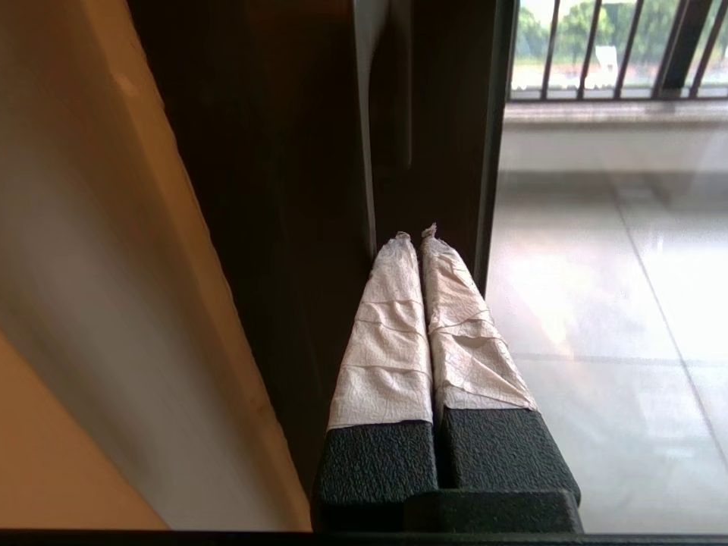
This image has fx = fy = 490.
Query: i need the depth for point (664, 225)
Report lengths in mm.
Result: 1678 millimeters
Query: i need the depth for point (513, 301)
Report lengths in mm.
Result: 1529 millimeters
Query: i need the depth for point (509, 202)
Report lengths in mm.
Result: 1841 millimeters
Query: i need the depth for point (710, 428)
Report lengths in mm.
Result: 1179 millimeters
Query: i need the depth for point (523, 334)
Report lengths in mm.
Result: 1437 millimeters
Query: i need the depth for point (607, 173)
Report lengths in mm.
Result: 1833 millimeters
